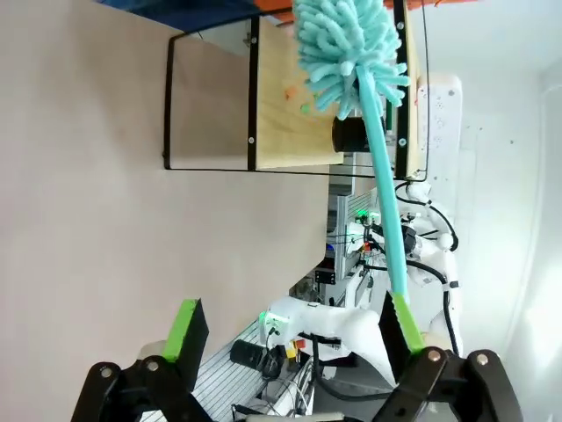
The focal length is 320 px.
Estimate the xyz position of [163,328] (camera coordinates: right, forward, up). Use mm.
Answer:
(-196, 482, -187)

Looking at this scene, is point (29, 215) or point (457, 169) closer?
point (29, 215)

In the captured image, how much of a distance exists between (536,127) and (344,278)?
9.159ft

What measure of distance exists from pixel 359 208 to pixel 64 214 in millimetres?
2417

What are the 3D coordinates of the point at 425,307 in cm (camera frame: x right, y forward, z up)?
(190.7, 383.4, -121.8)

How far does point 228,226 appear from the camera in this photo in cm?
63.0

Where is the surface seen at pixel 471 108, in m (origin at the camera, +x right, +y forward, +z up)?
(2.138, 3.008, 1.204)

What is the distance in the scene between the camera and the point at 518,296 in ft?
10.056

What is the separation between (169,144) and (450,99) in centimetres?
44.1

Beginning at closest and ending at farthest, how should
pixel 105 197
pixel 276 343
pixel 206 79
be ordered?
pixel 105 197, pixel 206 79, pixel 276 343

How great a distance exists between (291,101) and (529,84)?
369.2cm

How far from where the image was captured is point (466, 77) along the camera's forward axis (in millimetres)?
2946

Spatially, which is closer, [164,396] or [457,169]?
[164,396]

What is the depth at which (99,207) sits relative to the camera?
0.361m

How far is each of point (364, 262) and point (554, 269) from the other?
2017 millimetres

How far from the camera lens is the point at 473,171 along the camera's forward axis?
10.381ft

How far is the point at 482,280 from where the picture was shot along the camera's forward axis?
10.891ft

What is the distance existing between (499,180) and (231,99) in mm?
3540

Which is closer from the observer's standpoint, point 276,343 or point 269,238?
point 269,238

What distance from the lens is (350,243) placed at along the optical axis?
87.16 inches

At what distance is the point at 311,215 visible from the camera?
104.4 centimetres

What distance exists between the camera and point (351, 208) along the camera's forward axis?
2292 millimetres

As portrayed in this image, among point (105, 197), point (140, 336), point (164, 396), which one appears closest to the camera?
point (164, 396)
